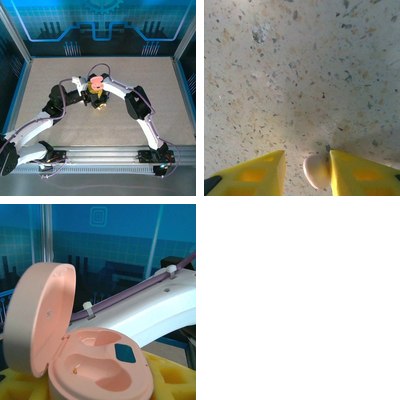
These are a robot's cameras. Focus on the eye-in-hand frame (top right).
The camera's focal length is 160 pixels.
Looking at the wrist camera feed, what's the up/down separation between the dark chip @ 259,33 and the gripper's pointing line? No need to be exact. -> Up 0.07 m.
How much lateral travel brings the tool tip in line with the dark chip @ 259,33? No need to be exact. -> Left 0.02 m.
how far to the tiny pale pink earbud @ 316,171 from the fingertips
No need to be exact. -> 0.01 m.
